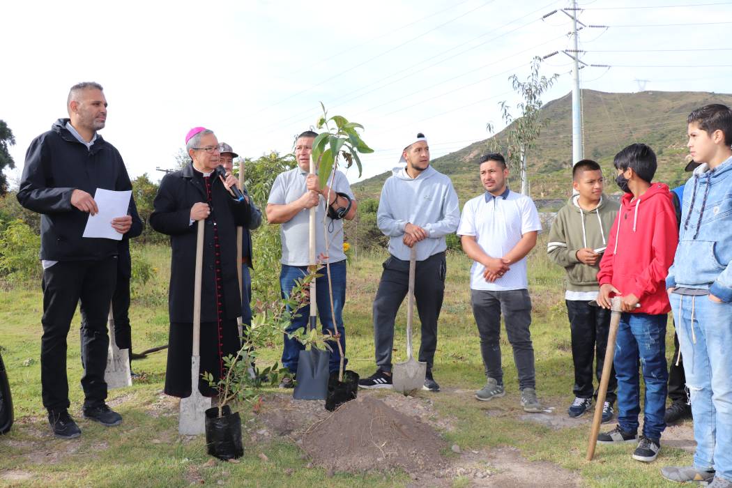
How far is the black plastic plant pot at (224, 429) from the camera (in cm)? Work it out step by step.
Endpoints: (224, 405), (224, 460)
True span ≈ 33.3 cm
Span in pixels = 460 - 405 = 55 px
Focal length ≈ 590 px
Distance from the camera = focal length * true span / span in pixels = 590 * 33.3 / 55 = 357.2 cm
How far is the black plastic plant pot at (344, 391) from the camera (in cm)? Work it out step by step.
Endpoints: (332, 376), (332, 411)
True span ≈ 25.9 cm
Span in pixels = 411 - 376 = 35 px
Distance from the camera = focal length * true span / span in pixels = 590 * 25.9 / 35 = 436.6 cm
